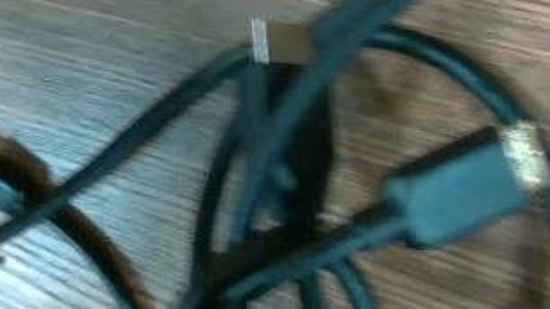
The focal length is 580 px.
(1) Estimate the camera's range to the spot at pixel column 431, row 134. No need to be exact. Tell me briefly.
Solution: Its depth is about 5 in.
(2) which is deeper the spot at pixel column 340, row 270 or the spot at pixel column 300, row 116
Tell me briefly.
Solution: The spot at pixel column 340, row 270.
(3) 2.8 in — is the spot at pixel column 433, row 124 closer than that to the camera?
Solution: No
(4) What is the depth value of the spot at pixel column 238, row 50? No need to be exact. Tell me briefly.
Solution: Estimated at 6 in.
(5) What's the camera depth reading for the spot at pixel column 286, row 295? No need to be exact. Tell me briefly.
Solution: The depth is 6 in.
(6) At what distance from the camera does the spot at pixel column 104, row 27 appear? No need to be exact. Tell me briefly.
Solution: 6 in.
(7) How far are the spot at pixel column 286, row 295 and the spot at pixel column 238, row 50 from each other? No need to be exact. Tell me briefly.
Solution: The distance is about 3 in.
